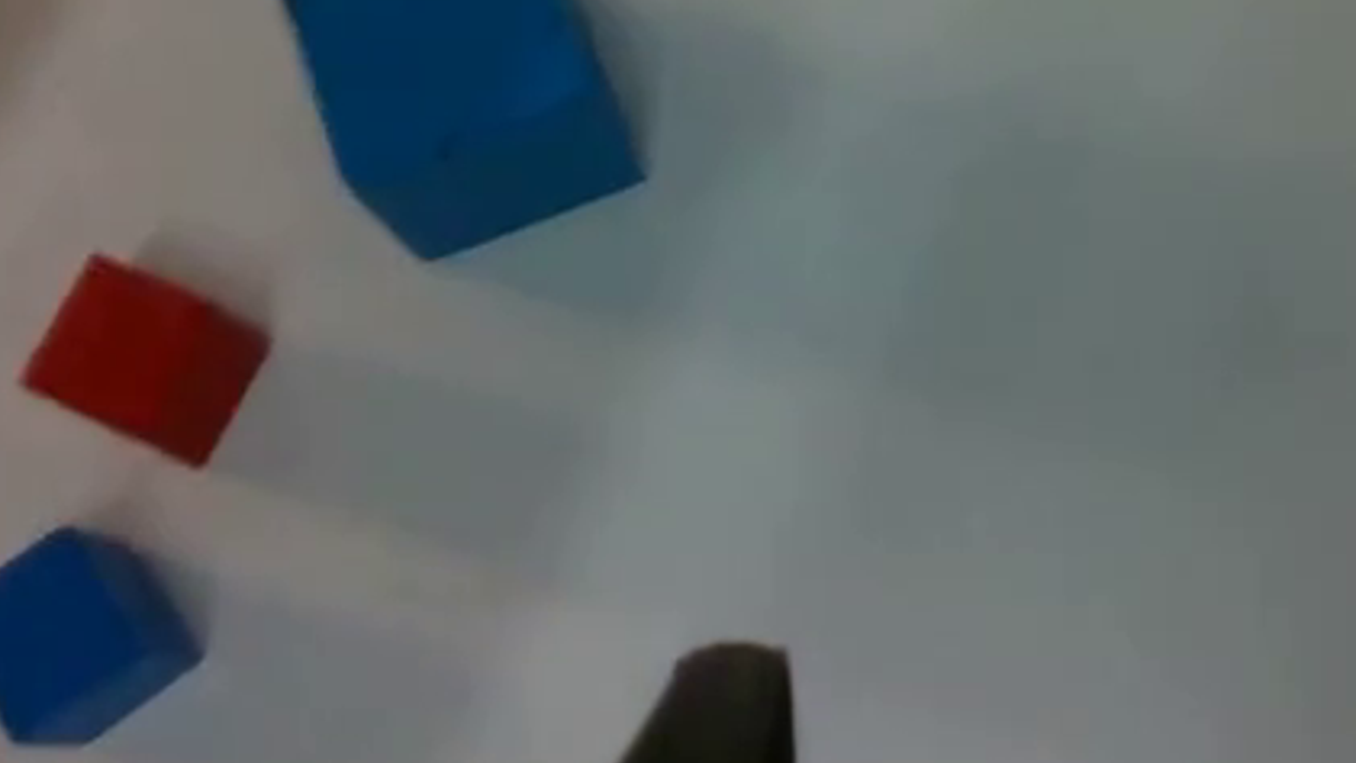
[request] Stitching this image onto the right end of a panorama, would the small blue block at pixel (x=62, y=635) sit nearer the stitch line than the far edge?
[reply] yes
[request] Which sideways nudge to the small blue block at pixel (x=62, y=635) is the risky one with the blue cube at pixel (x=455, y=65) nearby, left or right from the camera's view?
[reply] right
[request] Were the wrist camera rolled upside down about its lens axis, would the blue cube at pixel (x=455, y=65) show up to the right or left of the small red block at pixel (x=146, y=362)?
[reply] left
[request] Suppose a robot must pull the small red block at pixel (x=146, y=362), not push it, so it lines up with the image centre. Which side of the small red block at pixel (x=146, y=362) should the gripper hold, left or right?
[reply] right
